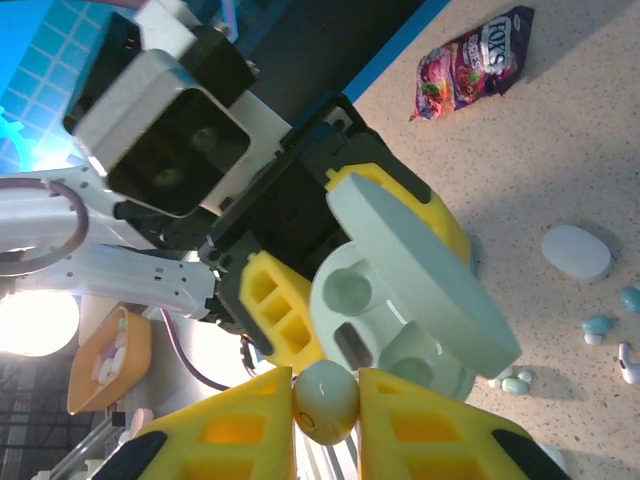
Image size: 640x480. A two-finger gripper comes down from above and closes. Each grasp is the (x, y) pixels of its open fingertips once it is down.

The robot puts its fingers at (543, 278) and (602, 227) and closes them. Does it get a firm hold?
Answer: Yes

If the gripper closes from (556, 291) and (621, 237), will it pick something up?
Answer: Yes

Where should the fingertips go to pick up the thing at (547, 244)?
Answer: [[552, 281], [603, 232]]

